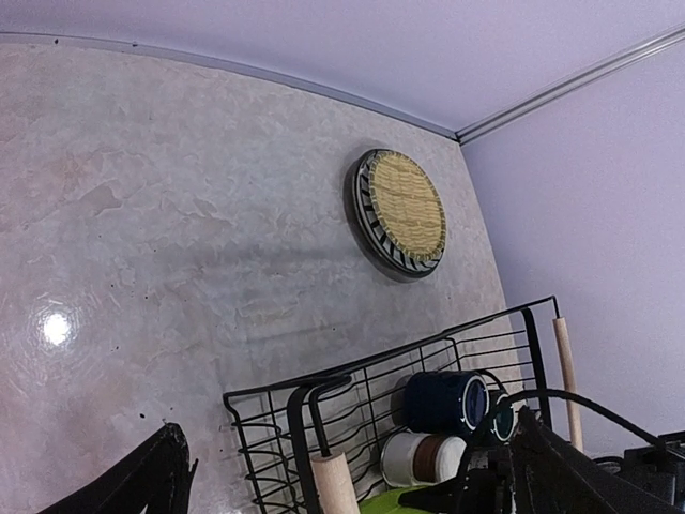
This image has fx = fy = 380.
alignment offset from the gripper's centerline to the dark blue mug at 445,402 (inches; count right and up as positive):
4.8, -9.9
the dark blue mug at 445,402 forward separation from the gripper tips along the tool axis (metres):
0.238
